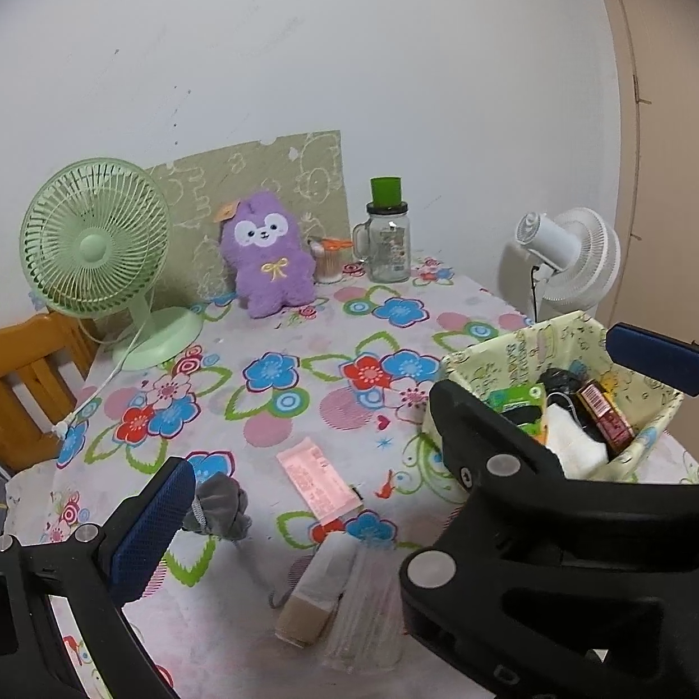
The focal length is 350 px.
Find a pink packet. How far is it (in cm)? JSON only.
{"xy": [318, 482], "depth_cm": 29.3}
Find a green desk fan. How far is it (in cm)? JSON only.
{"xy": [96, 226], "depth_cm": 32.1}
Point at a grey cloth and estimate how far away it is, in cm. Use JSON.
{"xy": [221, 497], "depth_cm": 25.9}
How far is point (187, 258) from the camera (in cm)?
60.1
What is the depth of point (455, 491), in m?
0.277
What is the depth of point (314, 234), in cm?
66.6
